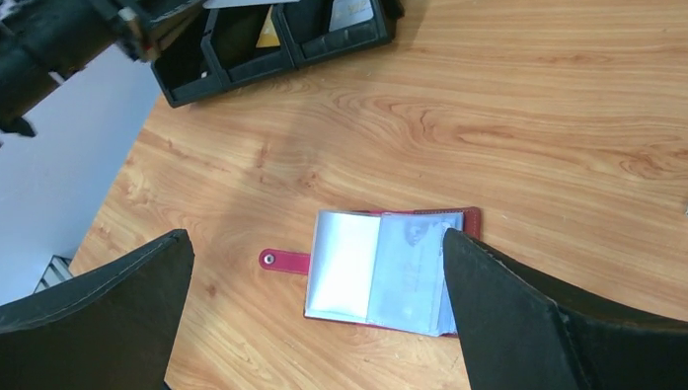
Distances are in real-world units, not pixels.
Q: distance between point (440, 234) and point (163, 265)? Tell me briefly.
Straight line: 10.4 inches.
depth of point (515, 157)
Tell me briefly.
13.9 inches, roughly.
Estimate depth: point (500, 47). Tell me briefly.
The depth is 15.7 inches.
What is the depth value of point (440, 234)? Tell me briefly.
About 13.8 inches.
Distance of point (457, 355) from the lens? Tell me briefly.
That's 12.6 inches.
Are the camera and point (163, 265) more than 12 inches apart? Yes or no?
No.
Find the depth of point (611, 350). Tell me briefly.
It's about 2.6 inches away.
